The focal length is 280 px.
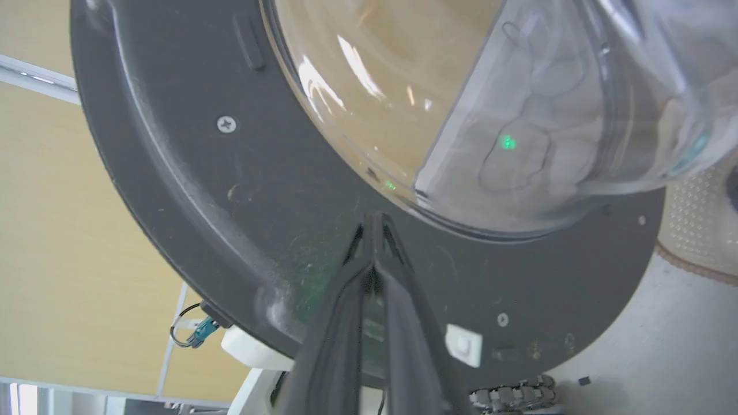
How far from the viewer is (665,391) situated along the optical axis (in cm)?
37.5

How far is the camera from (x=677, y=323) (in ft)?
1.279

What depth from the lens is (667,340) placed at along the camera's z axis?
0.392m

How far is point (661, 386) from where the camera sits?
1.243ft

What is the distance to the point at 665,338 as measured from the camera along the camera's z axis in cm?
39.5
